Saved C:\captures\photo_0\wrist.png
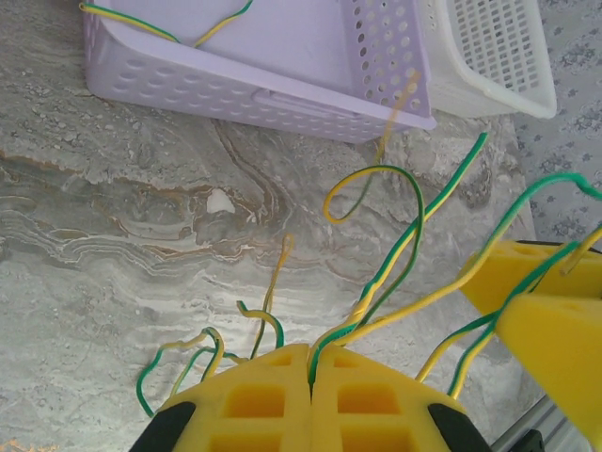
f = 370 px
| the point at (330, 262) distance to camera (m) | 0.32 |
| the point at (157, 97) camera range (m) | 0.22 |
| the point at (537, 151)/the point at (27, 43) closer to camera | point at (27, 43) |
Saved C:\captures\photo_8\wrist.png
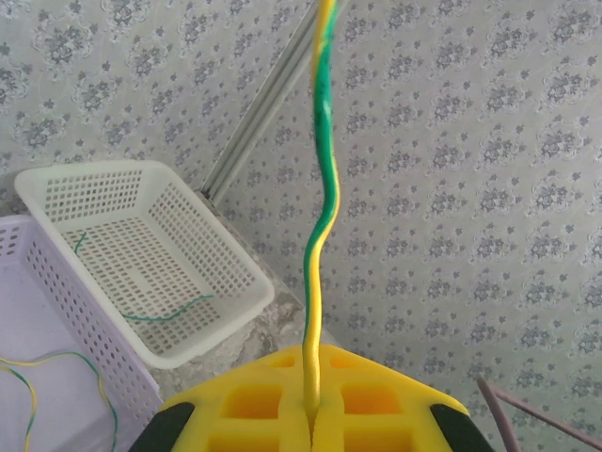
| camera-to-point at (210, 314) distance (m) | 0.65 |
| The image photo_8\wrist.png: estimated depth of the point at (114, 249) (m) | 0.62 |
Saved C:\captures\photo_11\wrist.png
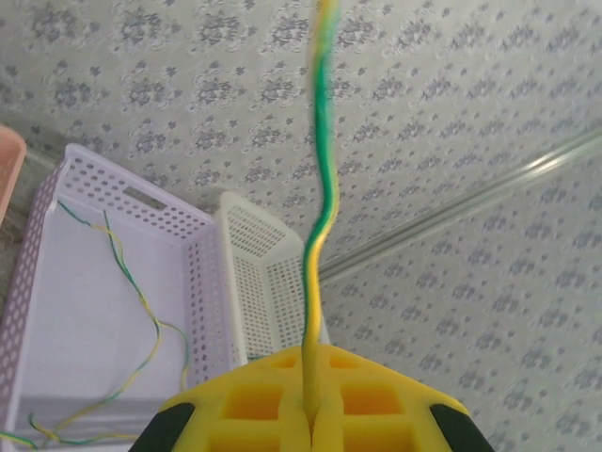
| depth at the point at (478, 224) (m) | 0.86 |
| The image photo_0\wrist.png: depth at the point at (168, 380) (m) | 0.22 |
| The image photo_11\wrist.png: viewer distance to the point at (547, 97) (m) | 0.67 |
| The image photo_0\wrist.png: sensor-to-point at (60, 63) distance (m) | 0.21 |
